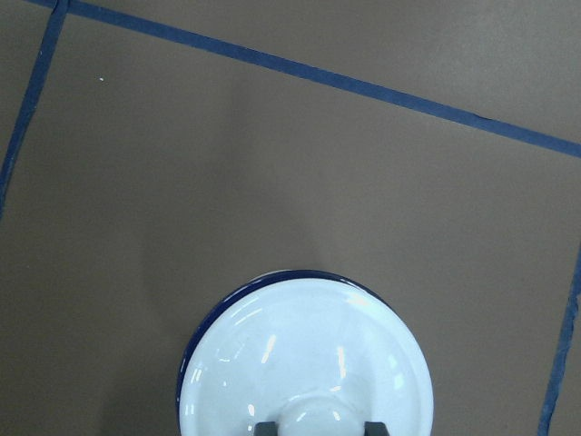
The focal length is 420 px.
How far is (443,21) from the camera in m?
0.302

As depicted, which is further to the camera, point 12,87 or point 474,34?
point 474,34

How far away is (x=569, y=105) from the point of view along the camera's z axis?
305 millimetres

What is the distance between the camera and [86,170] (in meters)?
0.284

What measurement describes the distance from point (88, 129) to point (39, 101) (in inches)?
1.49

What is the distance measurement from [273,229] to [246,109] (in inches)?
3.35

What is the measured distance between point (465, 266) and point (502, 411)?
0.343ft

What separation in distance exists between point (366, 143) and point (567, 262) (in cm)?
16.8

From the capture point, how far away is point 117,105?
0.287 metres

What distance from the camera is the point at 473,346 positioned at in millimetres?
295

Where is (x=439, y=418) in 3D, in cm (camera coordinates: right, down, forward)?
(10.4, 13.8, 29.2)

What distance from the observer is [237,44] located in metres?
0.293

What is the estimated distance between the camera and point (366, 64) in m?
0.298

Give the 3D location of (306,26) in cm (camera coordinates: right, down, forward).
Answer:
(1.1, -13.6, 29.6)

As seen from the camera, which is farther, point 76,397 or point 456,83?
point 456,83

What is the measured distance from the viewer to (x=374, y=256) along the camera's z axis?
29.3 centimetres

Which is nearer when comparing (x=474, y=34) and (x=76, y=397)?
(x=76, y=397)

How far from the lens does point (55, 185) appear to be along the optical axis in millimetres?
282

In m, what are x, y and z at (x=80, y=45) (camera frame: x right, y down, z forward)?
(-0.143, -0.119, 0.287)

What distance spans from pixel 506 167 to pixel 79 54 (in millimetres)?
308

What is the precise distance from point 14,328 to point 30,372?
0.031 m
